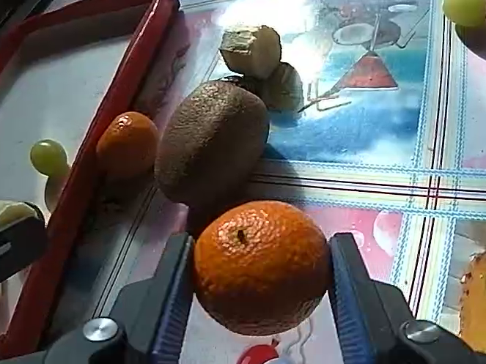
First claim: the green grape at pixel 465,3 is not nearer the camera than the orange at pixel 261,261. Second claim: the orange at pixel 261,261 is not nearer the camera than the green grape at pixel 465,3. Which is mistaken, the first claim or the second claim?
a. the second claim
b. the first claim
a. the second claim
From the camera's viewpoint, should the orange at pixel 261,261 be moved right or left to close the sideways gap to the green grape at pixel 465,3?
a. left
b. right
b. right
Facing the camera, which way do I nudge the green grape at pixel 465,3 so it gets nearer the kiwi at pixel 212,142, my right or left?
a. left
b. right
b. right
Does the kiwi fail to be farther from the camera than the orange at pixel 261,261?
a. yes
b. no
b. no
